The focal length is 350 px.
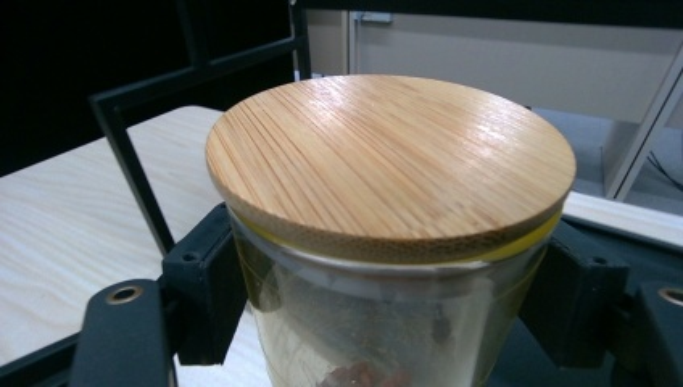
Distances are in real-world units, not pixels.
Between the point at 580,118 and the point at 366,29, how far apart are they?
1407 millimetres

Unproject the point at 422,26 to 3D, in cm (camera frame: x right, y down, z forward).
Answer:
(33.1, -67.6, 141.4)

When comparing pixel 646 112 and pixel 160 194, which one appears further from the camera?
pixel 646 112

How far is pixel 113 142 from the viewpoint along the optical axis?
215 millimetres

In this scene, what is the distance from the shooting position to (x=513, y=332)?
0.217 meters

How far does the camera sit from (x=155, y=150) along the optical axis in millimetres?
444

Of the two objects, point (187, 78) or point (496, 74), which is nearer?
point (187, 78)

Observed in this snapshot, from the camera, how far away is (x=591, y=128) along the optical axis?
192.2 centimetres

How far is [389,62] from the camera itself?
61.21 inches

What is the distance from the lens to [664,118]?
1.178m

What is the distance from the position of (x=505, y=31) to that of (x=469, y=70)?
0.603 ft

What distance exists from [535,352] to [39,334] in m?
0.316

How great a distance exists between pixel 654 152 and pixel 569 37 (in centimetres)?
84.6

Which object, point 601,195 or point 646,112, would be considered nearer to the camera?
point 646,112

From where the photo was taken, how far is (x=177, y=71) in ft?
0.800

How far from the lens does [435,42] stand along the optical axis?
4.666 ft

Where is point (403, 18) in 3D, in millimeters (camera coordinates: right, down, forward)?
(256, -716, 1428)

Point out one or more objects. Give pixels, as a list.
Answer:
- bamboo lid (390, 158)
